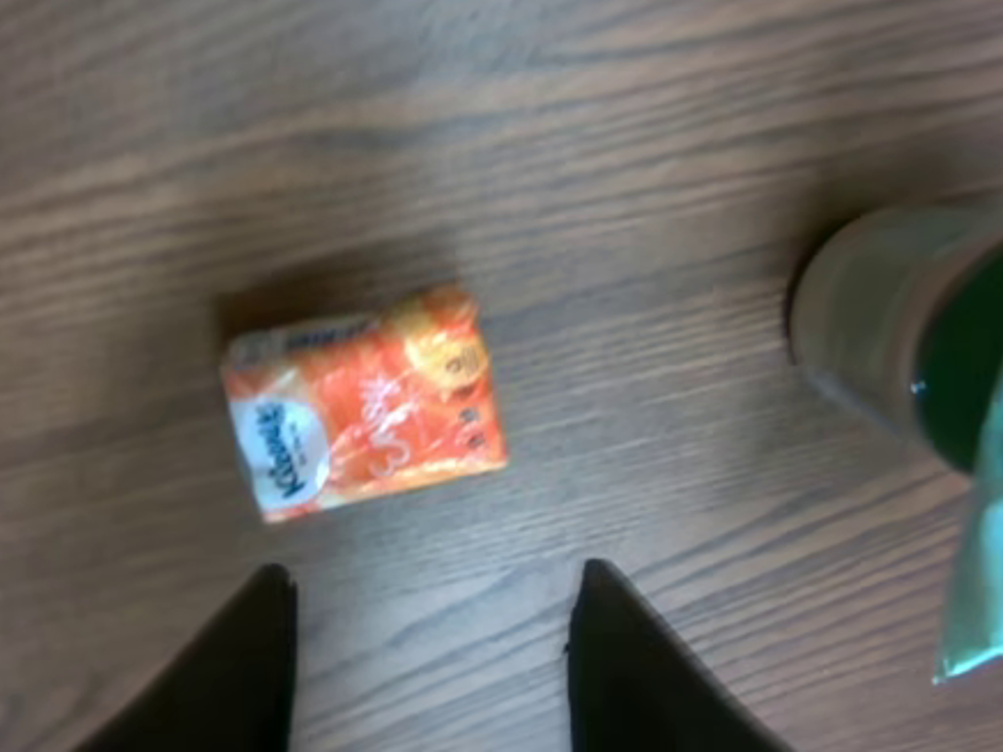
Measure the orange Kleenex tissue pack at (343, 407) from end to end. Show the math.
True size ≈ 7.2 cm
Endpoints: (235, 434), (488, 373)
Size in pixels = √((488 - 235)² + (434 - 373)²) = 260 px
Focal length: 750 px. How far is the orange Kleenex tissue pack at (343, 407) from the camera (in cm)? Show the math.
Depth = focal length · true size / size in pixels = 750 · 7.2 / 260 = 20.8 cm
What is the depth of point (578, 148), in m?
0.221
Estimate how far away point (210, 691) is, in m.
0.063
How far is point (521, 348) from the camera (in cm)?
23.7
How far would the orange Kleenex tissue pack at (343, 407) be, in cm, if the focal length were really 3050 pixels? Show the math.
Depth = focal length · true size / size in pixels = 3050 · 7.2 / 260 = 84.5 cm
